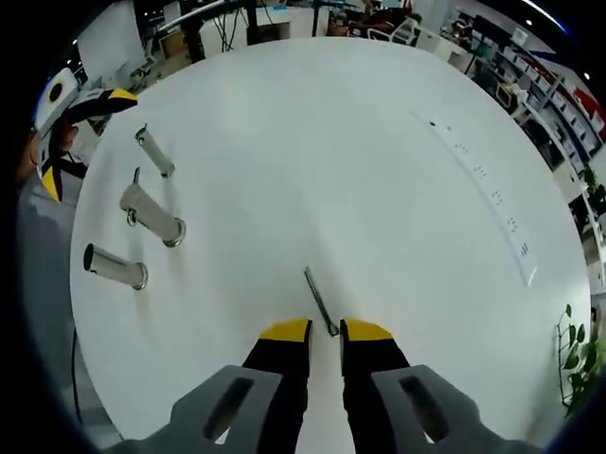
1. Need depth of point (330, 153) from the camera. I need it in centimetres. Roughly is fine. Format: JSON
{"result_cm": 18}
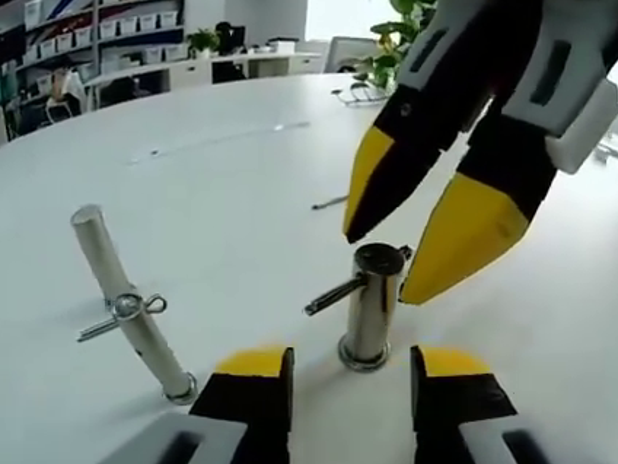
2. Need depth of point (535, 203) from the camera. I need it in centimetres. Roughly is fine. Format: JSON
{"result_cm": 7}
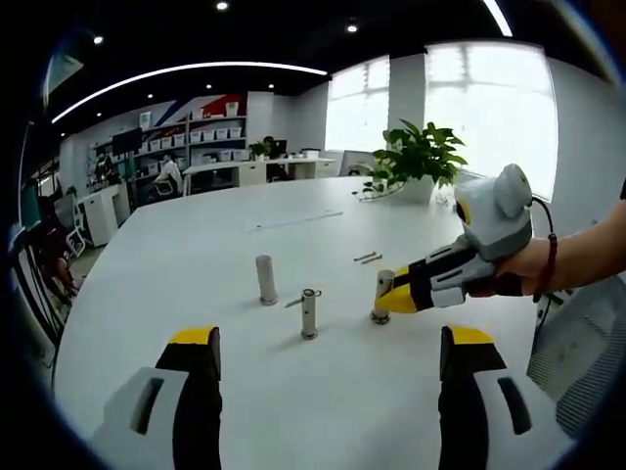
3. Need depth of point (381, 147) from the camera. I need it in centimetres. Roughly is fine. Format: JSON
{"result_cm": 307}
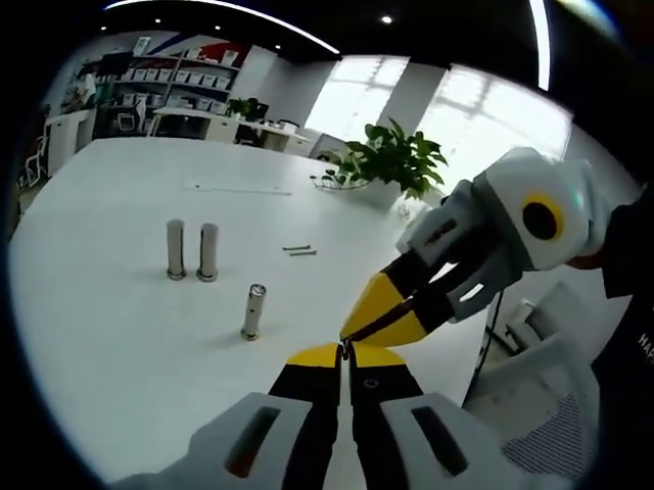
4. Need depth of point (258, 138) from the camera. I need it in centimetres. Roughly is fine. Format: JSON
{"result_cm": 328}
